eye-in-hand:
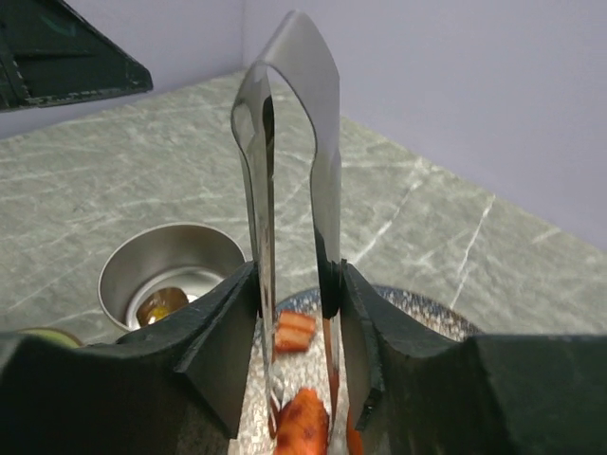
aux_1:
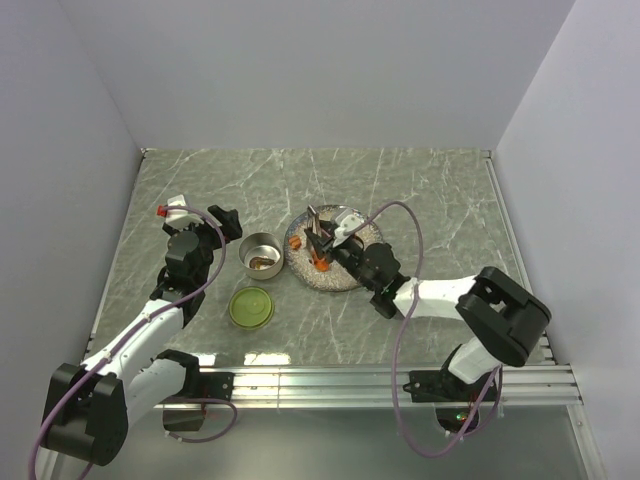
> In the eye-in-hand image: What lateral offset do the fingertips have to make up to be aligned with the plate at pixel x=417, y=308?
Right: 10.7 centimeters
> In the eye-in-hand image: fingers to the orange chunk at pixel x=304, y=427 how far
About 15.5 centimeters
